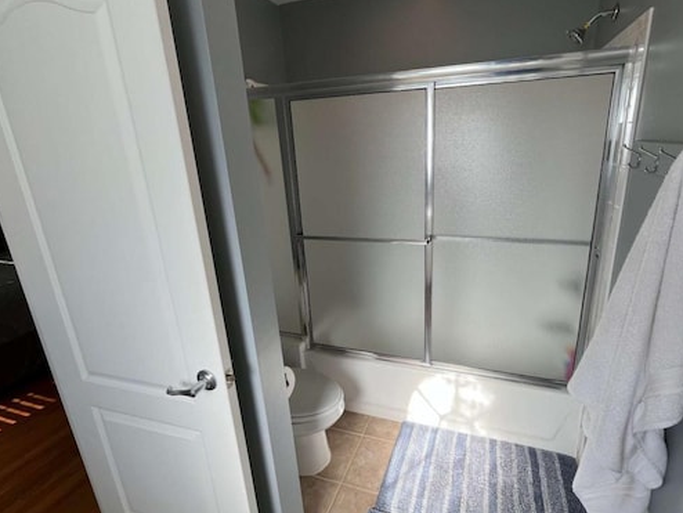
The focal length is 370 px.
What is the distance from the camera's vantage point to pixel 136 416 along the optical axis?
122cm

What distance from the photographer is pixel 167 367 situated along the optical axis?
1.08 metres

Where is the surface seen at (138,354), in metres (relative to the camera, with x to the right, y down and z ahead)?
(-0.57, 0.28, 1.11)

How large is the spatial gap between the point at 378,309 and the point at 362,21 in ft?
5.59

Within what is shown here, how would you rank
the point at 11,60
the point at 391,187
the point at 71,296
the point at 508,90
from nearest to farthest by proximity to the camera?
1. the point at 11,60
2. the point at 71,296
3. the point at 508,90
4. the point at 391,187

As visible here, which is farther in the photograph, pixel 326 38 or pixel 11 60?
pixel 326 38

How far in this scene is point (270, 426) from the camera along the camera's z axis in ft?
3.94

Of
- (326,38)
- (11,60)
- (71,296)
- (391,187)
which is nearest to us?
(11,60)

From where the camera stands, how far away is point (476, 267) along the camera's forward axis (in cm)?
184

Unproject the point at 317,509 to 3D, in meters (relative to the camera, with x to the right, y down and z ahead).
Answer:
(-0.10, 1.11, 1.67)

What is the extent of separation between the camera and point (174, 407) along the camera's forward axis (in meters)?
1.13

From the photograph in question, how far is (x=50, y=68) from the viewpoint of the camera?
89 cm

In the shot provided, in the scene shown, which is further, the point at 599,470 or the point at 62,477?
the point at 62,477

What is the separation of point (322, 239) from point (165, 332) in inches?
47.8

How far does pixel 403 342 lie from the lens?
2146 mm

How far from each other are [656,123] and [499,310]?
107cm

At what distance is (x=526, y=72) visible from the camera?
148cm

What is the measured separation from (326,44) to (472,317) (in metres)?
1.85

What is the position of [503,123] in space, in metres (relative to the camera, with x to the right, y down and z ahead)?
(0.73, -0.59, 1.58)

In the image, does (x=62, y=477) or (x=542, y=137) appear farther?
(x=62, y=477)

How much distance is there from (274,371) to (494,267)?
46.8 inches

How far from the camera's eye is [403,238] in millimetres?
1946

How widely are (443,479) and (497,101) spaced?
5.76ft
